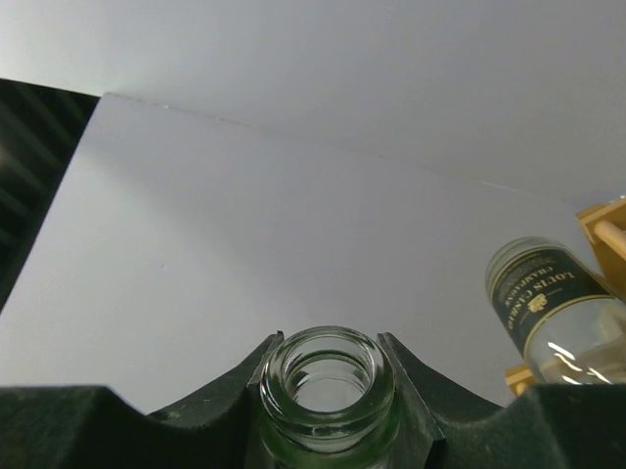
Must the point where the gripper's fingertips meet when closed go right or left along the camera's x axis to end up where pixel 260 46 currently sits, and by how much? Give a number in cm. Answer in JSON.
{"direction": "left", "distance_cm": 7.8}

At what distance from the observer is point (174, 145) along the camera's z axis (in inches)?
30.69

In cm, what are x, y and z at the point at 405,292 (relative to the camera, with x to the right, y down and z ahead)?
(15.1, 9.5, 68.3)

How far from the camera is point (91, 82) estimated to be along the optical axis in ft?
2.63

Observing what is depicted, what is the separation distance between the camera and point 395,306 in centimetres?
67.6

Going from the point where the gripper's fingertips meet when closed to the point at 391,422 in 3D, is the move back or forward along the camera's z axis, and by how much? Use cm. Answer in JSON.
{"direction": "back", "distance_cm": 4.4}

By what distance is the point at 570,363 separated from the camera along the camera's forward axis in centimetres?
25.0

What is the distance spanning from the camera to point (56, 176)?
7.259 ft

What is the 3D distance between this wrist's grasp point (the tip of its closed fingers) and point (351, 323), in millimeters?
535

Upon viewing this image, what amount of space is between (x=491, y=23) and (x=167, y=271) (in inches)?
22.66

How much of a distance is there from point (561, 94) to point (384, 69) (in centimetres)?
22.7

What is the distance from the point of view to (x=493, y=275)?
1.182 ft

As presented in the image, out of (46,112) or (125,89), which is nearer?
(125,89)

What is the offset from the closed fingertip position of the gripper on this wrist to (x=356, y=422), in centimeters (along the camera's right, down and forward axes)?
(0.4, 0.5, -4.9)

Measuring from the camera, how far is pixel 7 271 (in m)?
2.07

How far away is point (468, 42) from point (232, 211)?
444 millimetres

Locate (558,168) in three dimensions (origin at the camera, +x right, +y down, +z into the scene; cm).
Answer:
(38.8, -10.5, 64.9)

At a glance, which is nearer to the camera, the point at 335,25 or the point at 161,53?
the point at 335,25

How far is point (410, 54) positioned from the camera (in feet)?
1.74

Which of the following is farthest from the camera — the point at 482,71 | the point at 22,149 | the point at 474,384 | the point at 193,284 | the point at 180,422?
the point at 22,149

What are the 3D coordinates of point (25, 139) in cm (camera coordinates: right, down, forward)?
(-132.1, -43.9, 202.1)

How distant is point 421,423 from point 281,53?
1.953ft

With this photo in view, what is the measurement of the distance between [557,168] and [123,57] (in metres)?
0.72

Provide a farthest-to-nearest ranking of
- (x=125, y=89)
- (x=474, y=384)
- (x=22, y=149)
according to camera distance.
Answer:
(x=22, y=149) → (x=125, y=89) → (x=474, y=384)

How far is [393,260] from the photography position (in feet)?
2.30

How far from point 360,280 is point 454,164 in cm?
25.9

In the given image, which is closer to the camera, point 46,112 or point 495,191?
point 495,191
